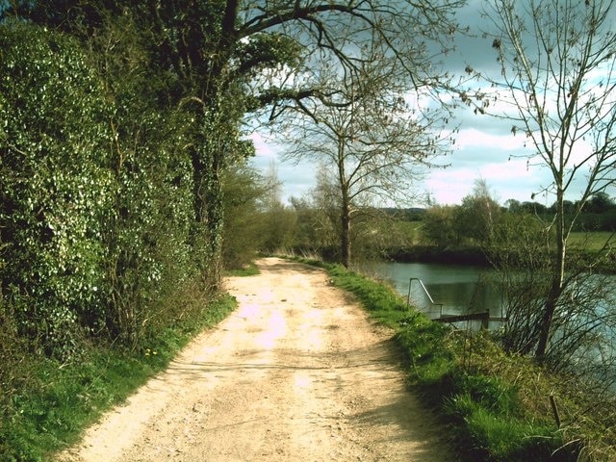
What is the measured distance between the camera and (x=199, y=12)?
16094 mm

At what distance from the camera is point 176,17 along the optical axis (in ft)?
49.8

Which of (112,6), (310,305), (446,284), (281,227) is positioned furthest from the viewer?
(281,227)

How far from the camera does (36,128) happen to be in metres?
6.60

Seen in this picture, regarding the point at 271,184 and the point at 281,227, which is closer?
the point at 271,184

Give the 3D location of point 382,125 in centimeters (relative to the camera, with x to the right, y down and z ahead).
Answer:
(215, -304, 1567)

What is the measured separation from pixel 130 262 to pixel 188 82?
6890mm

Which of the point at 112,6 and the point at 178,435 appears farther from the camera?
the point at 112,6

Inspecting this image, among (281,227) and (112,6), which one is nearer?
(112,6)

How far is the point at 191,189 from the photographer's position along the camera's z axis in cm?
1244

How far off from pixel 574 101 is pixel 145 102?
24.7 feet

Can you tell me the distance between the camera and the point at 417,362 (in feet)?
29.4

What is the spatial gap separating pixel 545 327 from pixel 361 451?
5.33 m

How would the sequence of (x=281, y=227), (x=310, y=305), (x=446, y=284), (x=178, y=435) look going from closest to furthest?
(x=178, y=435) < (x=310, y=305) < (x=446, y=284) < (x=281, y=227)

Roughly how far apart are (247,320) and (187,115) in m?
5.16

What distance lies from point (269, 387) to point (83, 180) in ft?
13.0

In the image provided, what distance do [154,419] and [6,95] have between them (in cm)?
428

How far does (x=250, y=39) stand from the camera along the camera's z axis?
57.2 feet

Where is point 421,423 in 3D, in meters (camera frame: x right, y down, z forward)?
(1.38, 2.36, 6.66)

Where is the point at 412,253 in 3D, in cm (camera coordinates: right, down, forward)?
(900, 195, 4691)

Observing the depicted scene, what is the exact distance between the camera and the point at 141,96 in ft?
32.1

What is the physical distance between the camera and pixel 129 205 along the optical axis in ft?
27.7

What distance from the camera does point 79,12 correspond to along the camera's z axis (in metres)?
12.5
